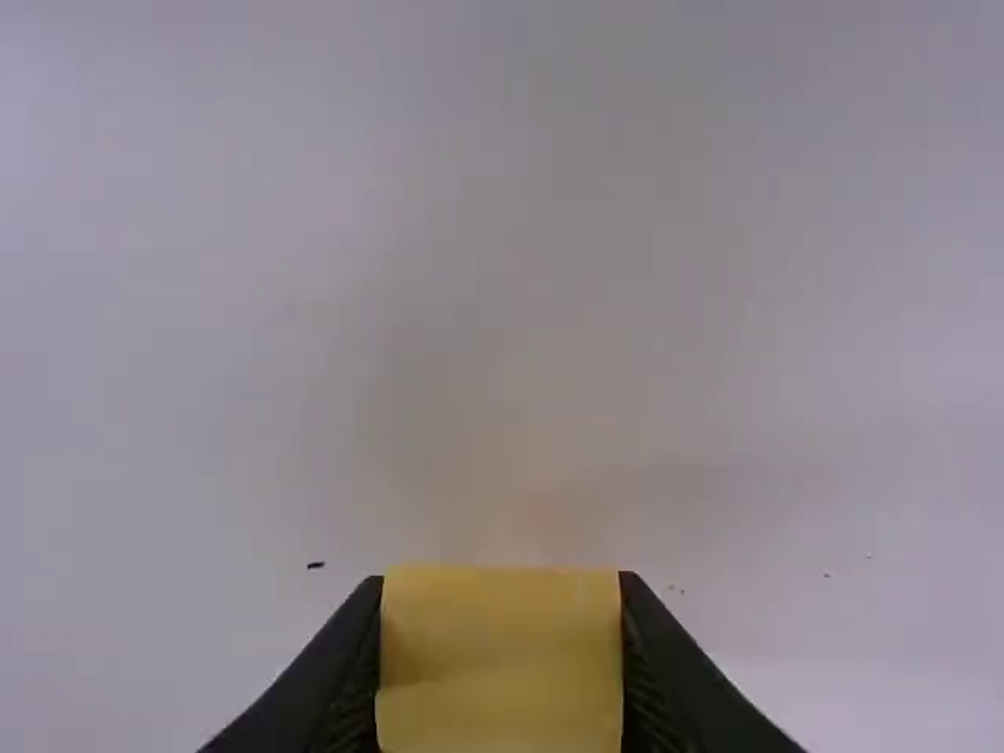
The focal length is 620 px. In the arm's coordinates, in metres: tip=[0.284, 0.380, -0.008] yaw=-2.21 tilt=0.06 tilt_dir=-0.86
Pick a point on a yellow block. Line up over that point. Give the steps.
Yellow block: pixel (499, 659)
Going straight down, the gripper lands at: (508, 609)
Offset right in the picture ≈ -0.001 m
Offset up in the picture ≈ 0.005 m (measured parallel to the ground, though from here the point appears below the landing spot)
Picture right, in the arm's axes = (cos(yaw), sin(yaw)) = (cos(-2.21), sin(-2.21)) = (-0.597, -0.803)
Picture up, in the arm's axes = (-sin(yaw), cos(yaw)) = (0.803, -0.597)
Move = offset right × picture right + offset up × picture up = -0.001 × (-0.597, -0.803) + 0.005 × (0.803, -0.597) = (0.005, -0.002) m
Target = tip + move = (0.284, 0.380) + (0.005, -0.002) = (0.289, 0.378) m
Distance to move = √(0.005² + (-0.002)²) = 0.005 m
Lined up before moving (within 0.02 m)? 0.005 < 0.02, so yes
